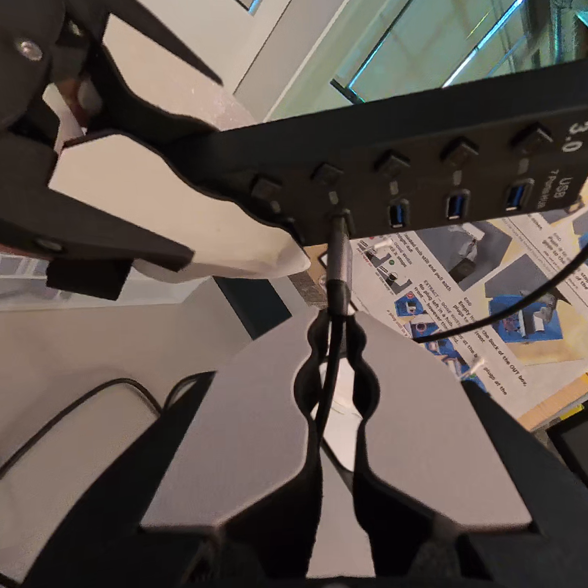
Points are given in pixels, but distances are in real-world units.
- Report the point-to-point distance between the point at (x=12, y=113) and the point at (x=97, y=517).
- 10.1 centimeters
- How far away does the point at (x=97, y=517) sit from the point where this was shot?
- 6.6 centimeters
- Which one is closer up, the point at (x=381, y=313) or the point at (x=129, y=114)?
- the point at (x=129, y=114)
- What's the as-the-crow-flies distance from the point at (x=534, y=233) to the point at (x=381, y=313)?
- 19.4 centimeters
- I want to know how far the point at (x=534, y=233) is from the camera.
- 42.0 centimeters
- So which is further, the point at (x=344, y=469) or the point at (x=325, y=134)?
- the point at (x=344, y=469)
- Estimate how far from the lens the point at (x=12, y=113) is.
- 11.4 centimeters
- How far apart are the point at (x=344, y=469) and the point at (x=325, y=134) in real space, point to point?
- 44.5 centimeters
